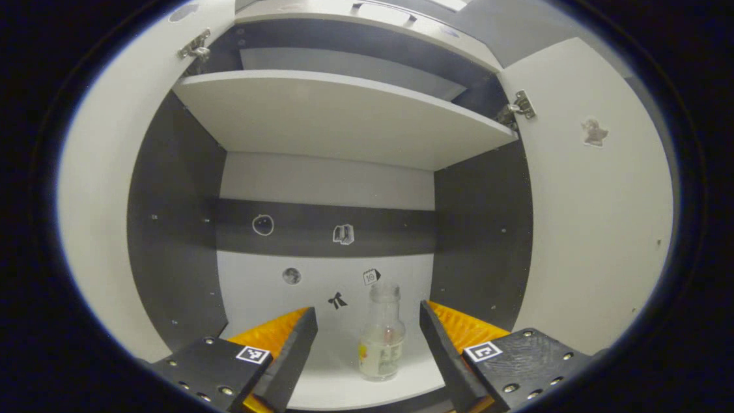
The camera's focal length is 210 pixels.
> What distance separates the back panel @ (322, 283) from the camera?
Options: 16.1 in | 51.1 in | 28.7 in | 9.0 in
16.1 in
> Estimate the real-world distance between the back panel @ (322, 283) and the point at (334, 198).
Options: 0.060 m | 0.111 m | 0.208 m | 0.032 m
0.208 m
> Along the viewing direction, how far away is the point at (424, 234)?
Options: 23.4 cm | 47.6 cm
47.6 cm
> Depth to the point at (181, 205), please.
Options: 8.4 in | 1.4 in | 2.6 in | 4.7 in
8.4 in
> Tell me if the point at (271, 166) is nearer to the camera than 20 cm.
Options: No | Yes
No
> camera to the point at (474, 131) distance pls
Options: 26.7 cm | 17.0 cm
26.7 cm
